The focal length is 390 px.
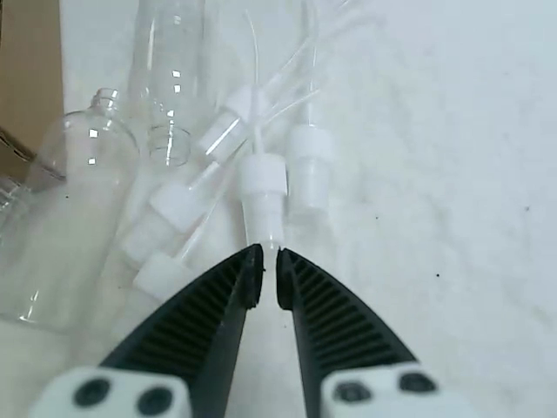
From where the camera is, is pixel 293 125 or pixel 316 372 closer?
pixel 316 372

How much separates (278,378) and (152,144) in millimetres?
135

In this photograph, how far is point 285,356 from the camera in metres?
0.177

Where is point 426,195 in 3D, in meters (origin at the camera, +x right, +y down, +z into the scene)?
(0.073, -0.007, 0.202)

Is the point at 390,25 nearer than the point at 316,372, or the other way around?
the point at 316,372

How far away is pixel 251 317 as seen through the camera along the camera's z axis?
0.603 feet

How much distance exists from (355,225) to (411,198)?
0.106ft

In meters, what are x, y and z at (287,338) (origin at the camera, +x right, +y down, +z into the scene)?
(0.001, 0.059, 0.180)

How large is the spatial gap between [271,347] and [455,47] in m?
0.196

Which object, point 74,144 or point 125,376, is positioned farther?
point 74,144

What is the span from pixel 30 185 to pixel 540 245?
0.253 metres

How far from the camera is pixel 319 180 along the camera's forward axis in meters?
0.193

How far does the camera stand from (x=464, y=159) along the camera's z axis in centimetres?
20.5

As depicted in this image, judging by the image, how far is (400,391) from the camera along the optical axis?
7.4cm

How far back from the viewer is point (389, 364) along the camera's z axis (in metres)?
0.084

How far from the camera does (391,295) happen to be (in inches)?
7.29

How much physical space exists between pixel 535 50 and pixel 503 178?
0.281 feet

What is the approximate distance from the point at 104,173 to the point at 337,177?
12.1 centimetres

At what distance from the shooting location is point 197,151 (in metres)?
0.208

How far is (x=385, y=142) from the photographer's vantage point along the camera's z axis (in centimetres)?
21.3

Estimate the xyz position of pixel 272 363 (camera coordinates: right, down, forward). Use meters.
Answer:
(-0.006, 0.069, 0.176)
